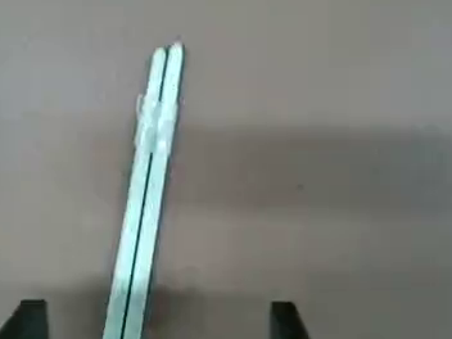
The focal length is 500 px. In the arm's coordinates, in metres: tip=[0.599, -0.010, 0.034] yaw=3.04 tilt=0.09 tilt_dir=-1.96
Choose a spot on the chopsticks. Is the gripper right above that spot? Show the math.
Chopsticks: pixel (144, 213)
Spot straight below the gripper: (164, 285)
Error right in the image: about -0.008 m
Error up in the image: about 0.028 m
Image right, in the arm's axes = (cos(yaw), sin(yaw)) = (cos(3.04), sin(3.04)) = (-0.995, 0.101)
Image up, in the arm's axes = (-sin(yaw), cos(yaw)) = (-0.101, -0.995)
Move = error right * image right + error up * image up = -0.008 * (-0.995, 0.101) + 0.028 * (-0.101, -0.995) = (0.005, -0.029) m
New position = tip + move = (0.599, -0.010) + (0.005, -0.029) = (0.604, -0.039) m
Length of the move = sqrt(0.005^2 + (-0.029)^2) = 0.029 m
Lined up (within 0.02 m)? 0.029 >= 0.02, so no
